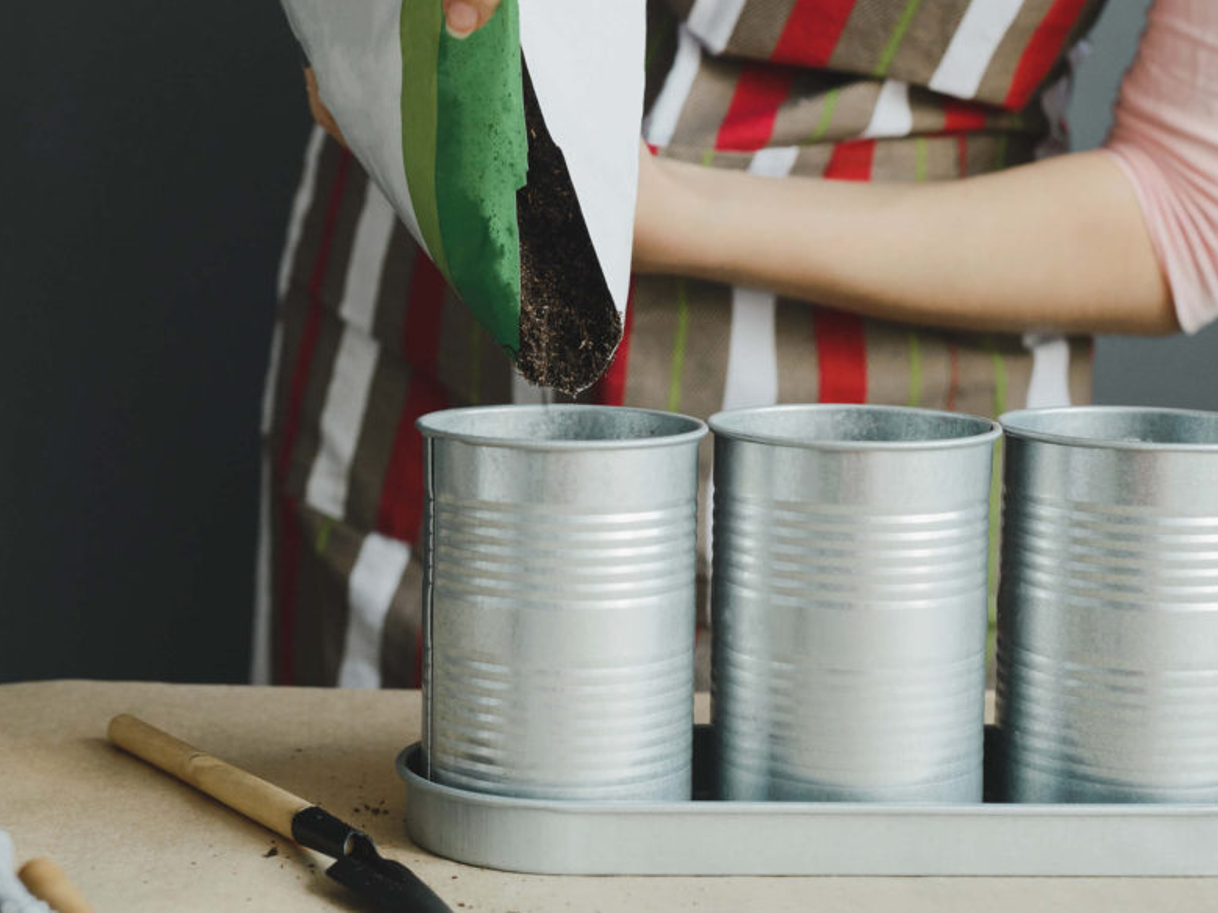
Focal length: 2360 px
Input: how wide is the ribbed tin can seen at 560,602, more than 6cm? Return a boolean.
Output: true
Input: From the image, estimate how long the can rim seen at 565,411 really is.
Output: 9.9cm
Input: Camera-to-ribbed tin can seen at 560,602 range?
Output: 76.6cm
Input: Length of the ribbed tin can seen at 560,602 (longest side)?
Output: 12.8cm
